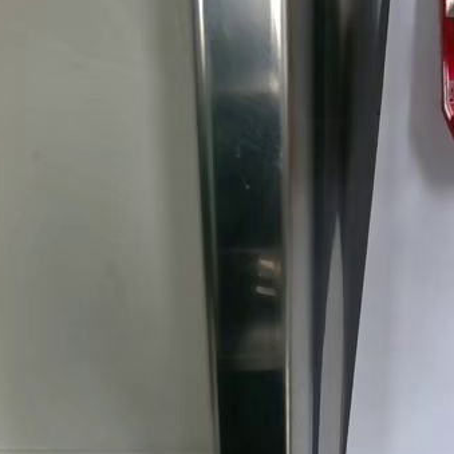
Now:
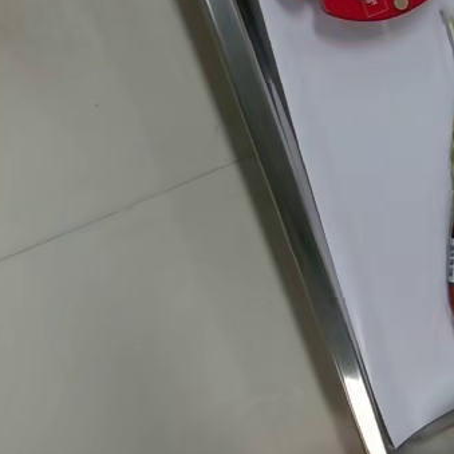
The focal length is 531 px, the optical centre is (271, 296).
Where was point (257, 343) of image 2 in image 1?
out of view
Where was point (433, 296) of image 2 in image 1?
out of view
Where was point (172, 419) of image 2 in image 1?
out of view
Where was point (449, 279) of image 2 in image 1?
out of view
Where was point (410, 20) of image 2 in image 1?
out of view
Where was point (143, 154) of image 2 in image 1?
out of view
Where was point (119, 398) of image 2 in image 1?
out of view
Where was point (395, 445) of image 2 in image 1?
out of view
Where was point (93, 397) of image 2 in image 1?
out of view
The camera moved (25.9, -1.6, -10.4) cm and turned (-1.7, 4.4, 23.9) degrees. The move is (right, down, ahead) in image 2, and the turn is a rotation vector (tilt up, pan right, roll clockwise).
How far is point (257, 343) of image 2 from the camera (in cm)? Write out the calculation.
Match in image 1: out of view, so can't triangulate
Estimated depth ≈ 26.9 cm
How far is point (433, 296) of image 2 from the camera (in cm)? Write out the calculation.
Match in image 1: out of view, so can't triangulate
Estimated depth ≈ 28.1 cm
